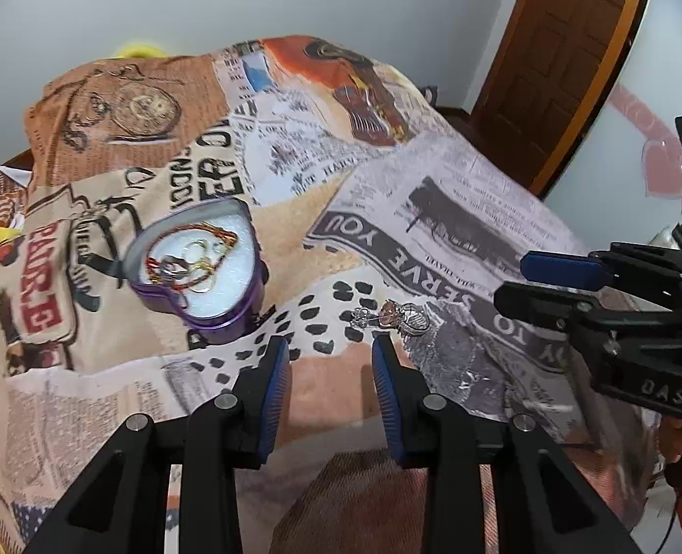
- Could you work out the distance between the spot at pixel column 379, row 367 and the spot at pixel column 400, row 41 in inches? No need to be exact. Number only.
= 70
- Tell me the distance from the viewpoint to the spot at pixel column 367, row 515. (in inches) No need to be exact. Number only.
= 4
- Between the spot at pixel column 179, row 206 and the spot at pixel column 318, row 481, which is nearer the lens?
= spot at pixel column 318, row 481
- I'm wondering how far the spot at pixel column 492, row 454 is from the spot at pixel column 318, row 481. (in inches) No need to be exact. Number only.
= 3
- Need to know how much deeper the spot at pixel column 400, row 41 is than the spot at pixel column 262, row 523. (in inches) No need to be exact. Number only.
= 46
